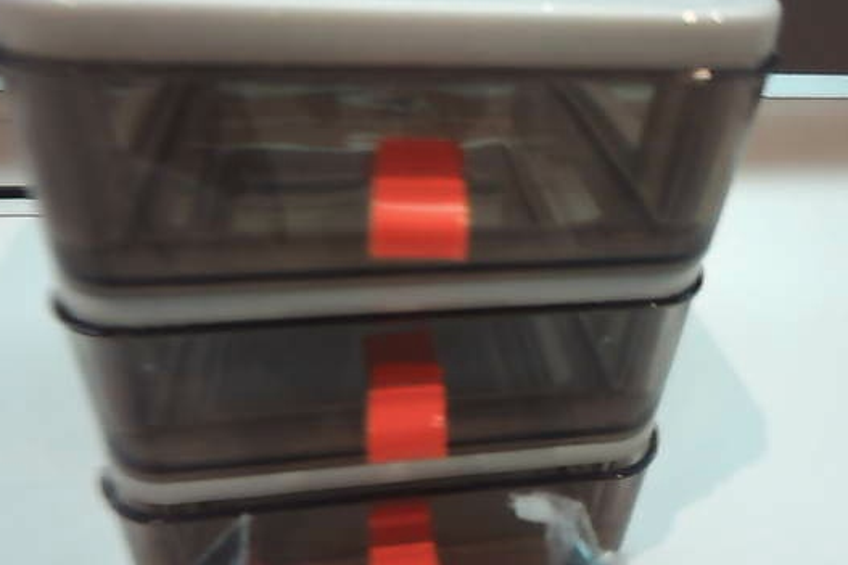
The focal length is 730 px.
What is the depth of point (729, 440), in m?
0.256
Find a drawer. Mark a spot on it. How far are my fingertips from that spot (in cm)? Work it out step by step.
Where the fingertips would meet: at (405, 552), depth ≈ 9.5 cm
Drawer: at (374, 193), depth ≈ 12.1 cm
Forward = object depth - fingertip depth = 12.1 - 9.5 = 2.6 cm
Right of the fingertips ≈ -0.8 cm
Down from the fingertips ≈ -4.9 cm
Total distance = √(forward² + right² + down²) = √(2.6² + (-0.8)² + (-4.9)²) = 5.6 cm
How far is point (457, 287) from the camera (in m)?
0.142
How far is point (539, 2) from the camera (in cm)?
12.2
